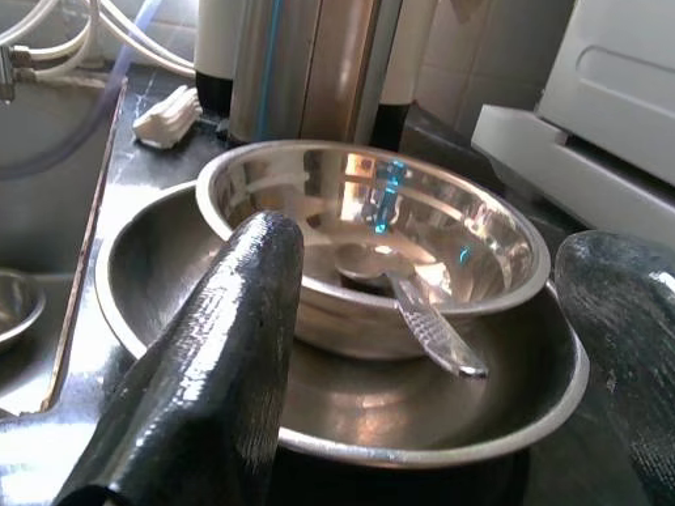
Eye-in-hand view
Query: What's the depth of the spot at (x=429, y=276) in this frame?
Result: 248 mm
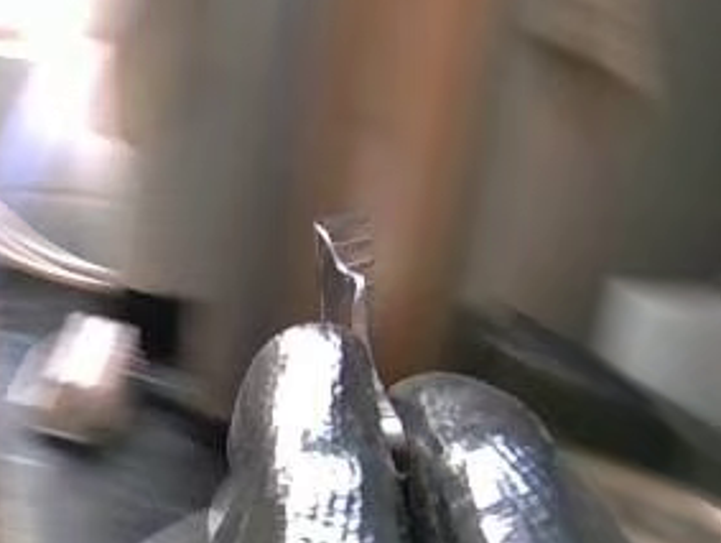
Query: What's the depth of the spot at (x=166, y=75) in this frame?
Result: 449 mm
